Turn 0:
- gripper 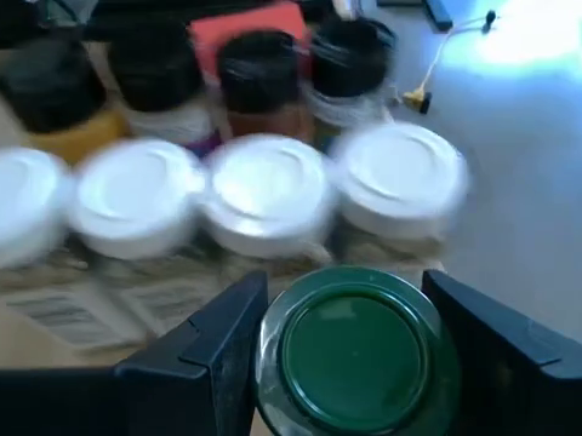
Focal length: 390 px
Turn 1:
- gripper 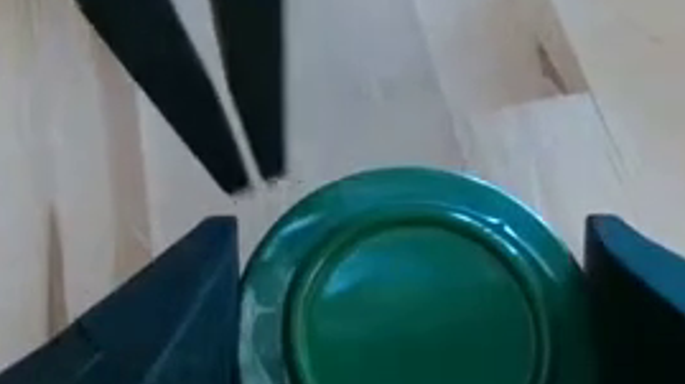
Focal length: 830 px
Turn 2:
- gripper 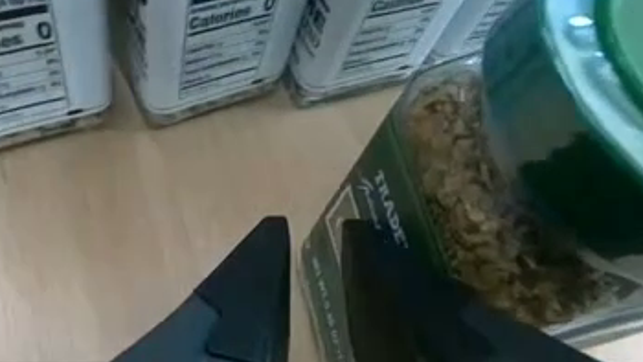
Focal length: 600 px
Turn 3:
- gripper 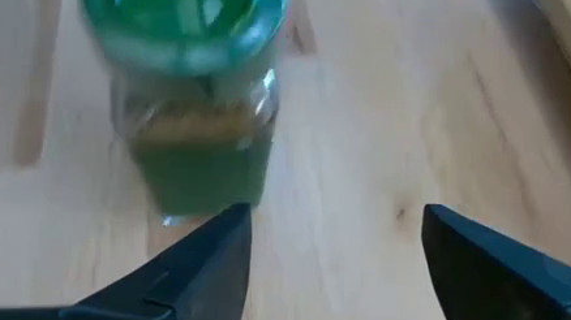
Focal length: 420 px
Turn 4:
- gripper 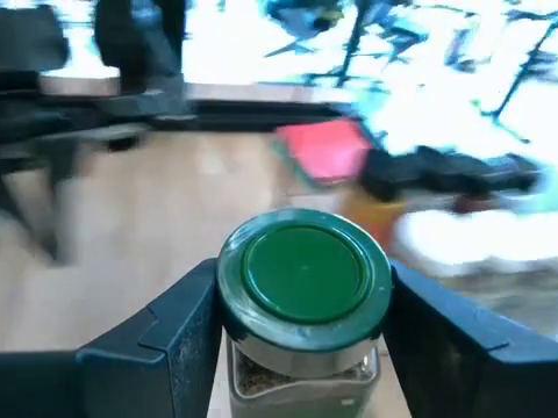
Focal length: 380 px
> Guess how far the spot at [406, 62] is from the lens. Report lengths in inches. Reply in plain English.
Along the camera's viewing axis, the spot at [406, 62] is 125.9 inches out.
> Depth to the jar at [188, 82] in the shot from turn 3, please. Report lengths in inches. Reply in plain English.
Looking through the camera, the jar at [188, 82] in the shot from turn 3 is about 3.8 inches away.
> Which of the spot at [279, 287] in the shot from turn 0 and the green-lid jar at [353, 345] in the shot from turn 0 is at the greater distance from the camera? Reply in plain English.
Between the spot at [279, 287] in the shot from turn 0 and the green-lid jar at [353, 345] in the shot from turn 0, the one lying at greater depth is the spot at [279, 287] in the shot from turn 0.
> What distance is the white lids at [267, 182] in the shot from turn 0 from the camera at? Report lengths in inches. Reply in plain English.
The camera sees the white lids at [267, 182] in the shot from turn 0 at a depth of 5.1 inches.
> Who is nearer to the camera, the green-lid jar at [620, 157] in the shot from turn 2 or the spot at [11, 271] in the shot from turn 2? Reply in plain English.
In the depth comparison of the green-lid jar at [620, 157] in the shot from turn 2 and the spot at [11, 271] in the shot from turn 2, the closer one is the green-lid jar at [620, 157] in the shot from turn 2.
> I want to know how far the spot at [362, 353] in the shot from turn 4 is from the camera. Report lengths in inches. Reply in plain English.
The spot at [362, 353] in the shot from turn 4 lies at roughly 3.4 inches from the camera.
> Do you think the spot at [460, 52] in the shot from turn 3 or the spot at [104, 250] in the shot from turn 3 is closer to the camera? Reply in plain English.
Of the two, the spot at [460, 52] in the shot from turn 3 and the spot at [104, 250] in the shot from turn 3, the one nearest the camera is the spot at [104, 250] in the shot from turn 3.
